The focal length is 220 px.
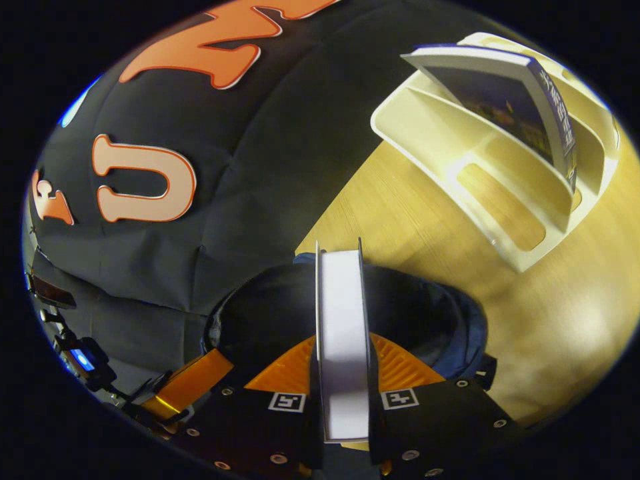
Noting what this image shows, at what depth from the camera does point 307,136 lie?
41.5 cm

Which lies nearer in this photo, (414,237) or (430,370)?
(430,370)

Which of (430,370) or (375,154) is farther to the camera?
(375,154)

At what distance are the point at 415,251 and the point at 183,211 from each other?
53.4 cm

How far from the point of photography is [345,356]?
104mm

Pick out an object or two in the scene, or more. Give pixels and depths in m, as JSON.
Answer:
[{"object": "bookshelf", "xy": [493, 193], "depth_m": 0.232}]

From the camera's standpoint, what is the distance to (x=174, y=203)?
0.427 metres

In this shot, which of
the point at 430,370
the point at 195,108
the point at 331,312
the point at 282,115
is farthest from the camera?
the point at 282,115

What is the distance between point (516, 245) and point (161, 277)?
85.1 centimetres

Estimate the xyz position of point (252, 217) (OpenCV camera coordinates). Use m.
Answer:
(-0.172, -0.065, 0.521)

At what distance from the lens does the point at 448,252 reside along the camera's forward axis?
0.972 feet

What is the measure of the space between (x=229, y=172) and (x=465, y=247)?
19.41 inches

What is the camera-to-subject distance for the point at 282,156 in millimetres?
439

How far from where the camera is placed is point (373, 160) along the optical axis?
0.501 metres

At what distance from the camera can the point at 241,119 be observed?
0.329 metres

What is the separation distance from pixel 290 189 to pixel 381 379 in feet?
1.691

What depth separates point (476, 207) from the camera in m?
0.256

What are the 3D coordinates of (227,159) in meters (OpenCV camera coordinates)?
(-0.202, -0.195, 0.398)
